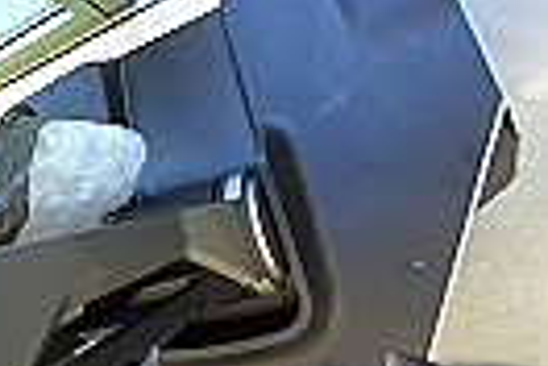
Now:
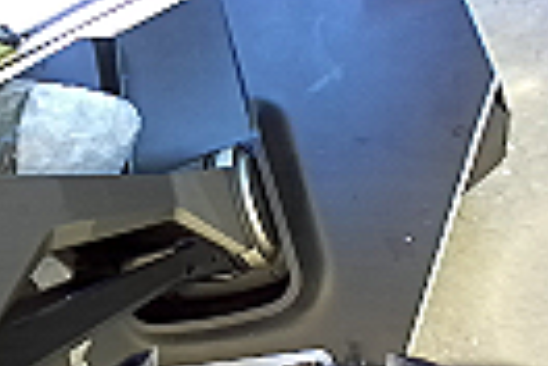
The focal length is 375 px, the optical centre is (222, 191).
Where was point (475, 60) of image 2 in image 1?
[483, 87]
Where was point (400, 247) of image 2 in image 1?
[411, 272]
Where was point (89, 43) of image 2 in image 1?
[93, 68]
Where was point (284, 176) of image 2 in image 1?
[292, 201]
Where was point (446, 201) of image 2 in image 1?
[458, 223]
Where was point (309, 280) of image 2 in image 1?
[320, 305]
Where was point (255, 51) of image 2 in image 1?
[260, 76]
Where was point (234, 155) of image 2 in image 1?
[242, 185]
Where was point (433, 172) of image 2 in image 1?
[442, 197]
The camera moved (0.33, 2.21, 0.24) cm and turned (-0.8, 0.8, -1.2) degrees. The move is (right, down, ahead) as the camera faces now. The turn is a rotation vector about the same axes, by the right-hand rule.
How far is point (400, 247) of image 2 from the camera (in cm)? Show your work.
Same point in image 1: (411, 272)
Lens distortion: small
Without the rotation = (411, 272) rotated by (0.8, -0.8, 1.2) degrees = (402, 270)
Shift in y = 270 - 247 = 23 px
Pixels from centre = 270 - 191 = 79 px
Depth = (focal length · move down - pixels from centre · move ahead) / shift = (375 · 2.21 - 79 · 0.24) / 23 = (828.75 - 18.96) / 23 = 809.79 / 23 = 35.2 cm
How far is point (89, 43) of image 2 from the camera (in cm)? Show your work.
Same point in image 1: (93, 68)
Lens distortion: small
Without the rotation = (93, 68) rotated by (0.8, -0.8, 1.2) degrees = (89, 59)
Shift in y = 59 - 43 = 16 px
Pixels from centre = 59 - 191 = -132 px
Depth = (focal length · move down - pixels from centre · move ahead) / shift = (375 · 2.21 - (-132) · 0.24) / 16 = (828.75 - (-31.68)) / 16 = 860.43 / 16 = 53.8 cm
